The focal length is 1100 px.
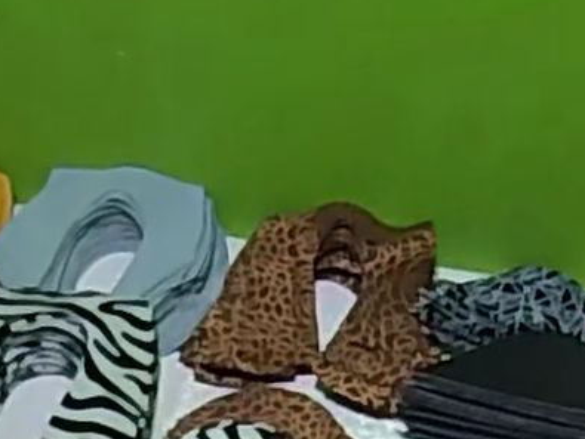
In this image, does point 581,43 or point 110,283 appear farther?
point 110,283

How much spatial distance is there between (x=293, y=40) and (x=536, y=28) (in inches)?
5.91

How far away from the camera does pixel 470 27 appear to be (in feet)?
2.269

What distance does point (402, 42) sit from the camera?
2.296 feet

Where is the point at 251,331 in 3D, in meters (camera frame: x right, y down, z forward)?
(-0.027, 0.074, 0.720)

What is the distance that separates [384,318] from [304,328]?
2.20 inches

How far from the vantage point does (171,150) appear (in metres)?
0.772

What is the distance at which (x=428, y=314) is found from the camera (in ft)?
2.325

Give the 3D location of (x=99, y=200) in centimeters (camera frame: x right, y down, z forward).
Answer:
(-13.5, -1.3, 78.7)

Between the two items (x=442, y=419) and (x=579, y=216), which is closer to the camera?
(x=442, y=419)

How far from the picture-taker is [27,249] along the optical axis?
777mm

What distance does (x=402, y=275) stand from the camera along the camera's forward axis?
2.344ft

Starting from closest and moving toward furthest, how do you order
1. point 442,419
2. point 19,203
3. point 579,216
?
point 442,419 → point 579,216 → point 19,203

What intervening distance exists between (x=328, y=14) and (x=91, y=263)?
0.806 feet

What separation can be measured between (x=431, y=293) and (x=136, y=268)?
7.90 inches

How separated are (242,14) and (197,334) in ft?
0.682

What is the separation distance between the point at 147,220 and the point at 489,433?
0.280m

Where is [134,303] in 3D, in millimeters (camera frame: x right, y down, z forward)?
(-103, 55, 720)

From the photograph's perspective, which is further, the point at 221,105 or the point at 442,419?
the point at 221,105

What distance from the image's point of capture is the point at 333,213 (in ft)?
2.465

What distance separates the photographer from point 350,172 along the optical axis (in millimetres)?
748

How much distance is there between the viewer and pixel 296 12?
0.693 meters

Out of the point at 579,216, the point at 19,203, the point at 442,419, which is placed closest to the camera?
the point at 442,419
